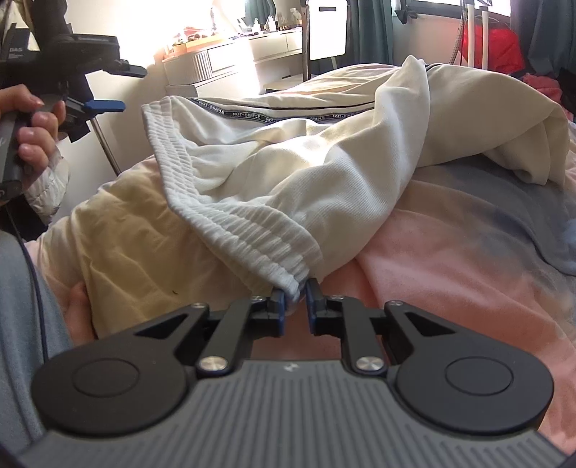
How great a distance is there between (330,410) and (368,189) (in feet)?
0.504

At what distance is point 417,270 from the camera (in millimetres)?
188

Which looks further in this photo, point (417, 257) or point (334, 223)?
point (417, 257)

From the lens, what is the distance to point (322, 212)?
160 millimetres

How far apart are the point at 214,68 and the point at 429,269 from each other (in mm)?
1326

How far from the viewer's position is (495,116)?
244 mm

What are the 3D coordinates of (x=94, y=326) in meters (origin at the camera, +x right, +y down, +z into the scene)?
(-0.195, 0.101, 0.195)

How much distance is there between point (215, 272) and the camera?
0.219 meters

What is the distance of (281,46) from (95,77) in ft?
3.580

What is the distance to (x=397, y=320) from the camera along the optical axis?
0.075 metres

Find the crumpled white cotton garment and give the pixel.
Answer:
[324, 169]

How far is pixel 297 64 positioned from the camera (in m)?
1.862

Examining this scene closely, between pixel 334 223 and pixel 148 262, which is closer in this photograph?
pixel 334 223

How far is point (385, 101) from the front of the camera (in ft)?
0.703

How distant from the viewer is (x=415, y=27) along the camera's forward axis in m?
1.296

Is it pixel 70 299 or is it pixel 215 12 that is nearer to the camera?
pixel 70 299

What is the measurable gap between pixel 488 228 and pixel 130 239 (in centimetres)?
37.0

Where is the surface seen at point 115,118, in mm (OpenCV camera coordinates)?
(-1023, -605, 1208)
